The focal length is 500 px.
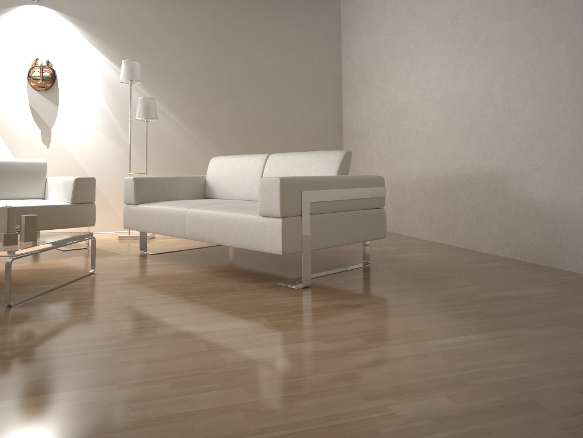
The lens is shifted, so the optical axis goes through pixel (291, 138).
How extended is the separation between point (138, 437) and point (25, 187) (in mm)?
3585

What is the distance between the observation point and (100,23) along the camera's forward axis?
17.0 feet

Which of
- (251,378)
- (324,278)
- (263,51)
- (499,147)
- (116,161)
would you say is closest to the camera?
(251,378)

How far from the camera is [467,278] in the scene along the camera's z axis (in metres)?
2.80

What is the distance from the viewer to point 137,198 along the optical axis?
3.66m

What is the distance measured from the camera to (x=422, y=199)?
14.5ft

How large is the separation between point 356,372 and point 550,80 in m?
2.39

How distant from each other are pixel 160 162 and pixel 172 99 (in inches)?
26.9

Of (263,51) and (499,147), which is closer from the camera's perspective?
(499,147)

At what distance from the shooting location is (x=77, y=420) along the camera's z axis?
1.23m

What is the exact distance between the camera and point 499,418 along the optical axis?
1.22m

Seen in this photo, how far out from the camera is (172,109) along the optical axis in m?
5.36

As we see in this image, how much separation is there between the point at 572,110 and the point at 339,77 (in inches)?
130

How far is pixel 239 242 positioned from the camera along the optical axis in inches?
108

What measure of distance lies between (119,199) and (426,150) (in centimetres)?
309

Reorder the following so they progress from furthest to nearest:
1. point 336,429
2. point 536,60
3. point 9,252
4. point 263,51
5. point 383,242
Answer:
1. point 263,51
2. point 383,242
3. point 536,60
4. point 9,252
5. point 336,429

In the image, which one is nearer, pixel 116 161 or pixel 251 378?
pixel 251 378

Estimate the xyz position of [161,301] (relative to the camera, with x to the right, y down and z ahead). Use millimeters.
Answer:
(-613, 767, 2361)

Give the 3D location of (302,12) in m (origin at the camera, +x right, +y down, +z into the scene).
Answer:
(0.13, -1.50, 5.92)

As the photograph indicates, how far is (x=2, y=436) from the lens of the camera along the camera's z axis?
1.16m

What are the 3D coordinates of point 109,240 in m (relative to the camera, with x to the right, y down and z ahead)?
(-1.65, 0.92, 4.52)

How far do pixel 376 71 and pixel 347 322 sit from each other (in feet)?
11.8
